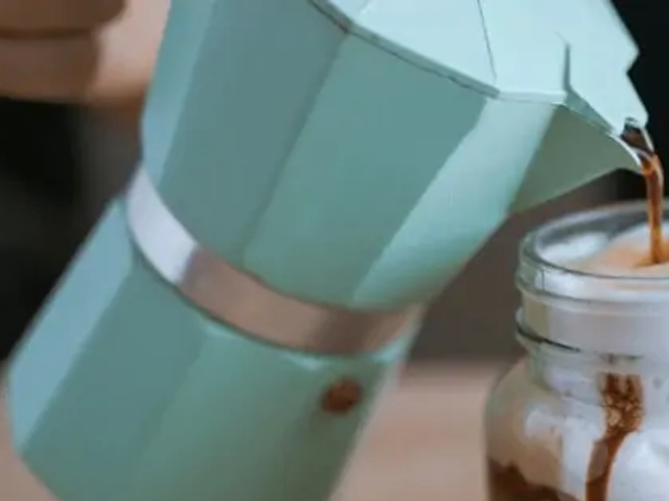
distance camera to the silver metal band on moka pot (cm) = 52.3
distance camera to pixel (372, 110) (cm) = 48.3
distance camera to pixel (269, 484) (cm) = 55.7
distance camera to pixel (187, 321) (cm) = 52.9
distance camera to pixel (198, 315) (cm) = 52.8
pixel (187, 321) ↔ the silver metal band on moka pot located at (251, 289) distance (cm) = 1.8
